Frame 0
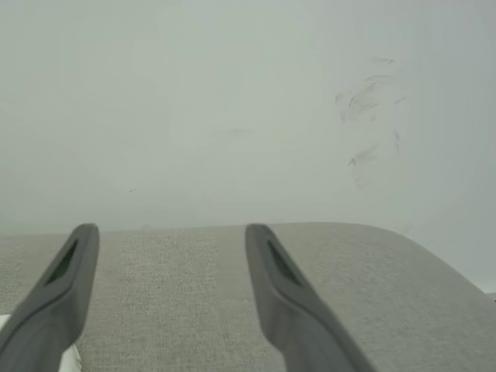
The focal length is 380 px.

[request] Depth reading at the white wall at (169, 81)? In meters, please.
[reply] Roughly 0.52 m
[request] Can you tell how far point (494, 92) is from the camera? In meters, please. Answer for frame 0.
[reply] Roughly 0.68 m
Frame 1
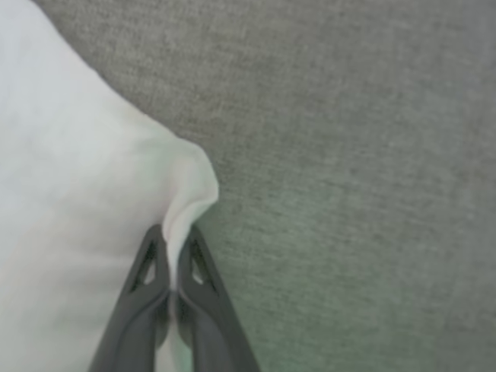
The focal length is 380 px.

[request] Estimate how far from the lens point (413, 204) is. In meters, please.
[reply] Roughly 0.11 m
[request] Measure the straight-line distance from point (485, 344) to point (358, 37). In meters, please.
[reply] Roughly 0.10 m
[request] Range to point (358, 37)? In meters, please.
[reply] Roughly 0.11 m
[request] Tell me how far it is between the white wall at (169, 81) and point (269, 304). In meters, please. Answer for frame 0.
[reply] Roughly 0.48 m
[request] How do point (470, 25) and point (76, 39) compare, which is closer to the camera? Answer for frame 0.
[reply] Point (76, 39)
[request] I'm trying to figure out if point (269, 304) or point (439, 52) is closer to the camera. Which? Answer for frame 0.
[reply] Point (269, 304)
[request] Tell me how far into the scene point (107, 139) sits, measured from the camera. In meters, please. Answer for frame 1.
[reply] Roughly 0.09 m
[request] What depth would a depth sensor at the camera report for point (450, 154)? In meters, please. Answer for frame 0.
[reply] Roughly 0.71 m
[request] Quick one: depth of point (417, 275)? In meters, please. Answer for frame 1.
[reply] Roughly 0.12 m
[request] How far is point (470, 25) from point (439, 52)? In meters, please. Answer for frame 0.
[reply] Roughly 0.05 m
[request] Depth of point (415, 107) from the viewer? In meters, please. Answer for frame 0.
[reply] Roughly 0.65 m
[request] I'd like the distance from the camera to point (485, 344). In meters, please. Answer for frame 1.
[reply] Roughly 0.12 m
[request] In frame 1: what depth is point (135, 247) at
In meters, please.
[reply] Roughly 0.09 m
